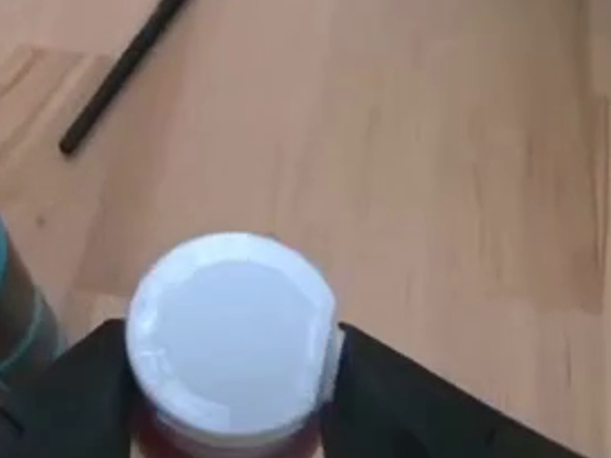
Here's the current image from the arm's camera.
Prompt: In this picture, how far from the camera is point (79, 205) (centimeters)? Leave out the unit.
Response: 20.3

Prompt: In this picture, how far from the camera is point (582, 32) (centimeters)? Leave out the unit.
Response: 25.1

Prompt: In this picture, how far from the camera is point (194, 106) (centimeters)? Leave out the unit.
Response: 22.2

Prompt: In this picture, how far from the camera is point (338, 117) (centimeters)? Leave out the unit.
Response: 22.6

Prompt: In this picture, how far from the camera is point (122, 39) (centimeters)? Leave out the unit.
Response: 23.0

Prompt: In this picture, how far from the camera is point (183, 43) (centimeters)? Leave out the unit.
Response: 23.2

